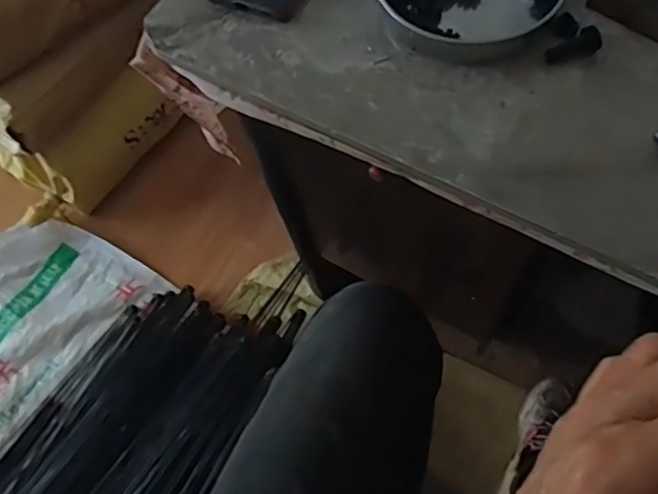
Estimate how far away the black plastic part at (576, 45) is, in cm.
42.2
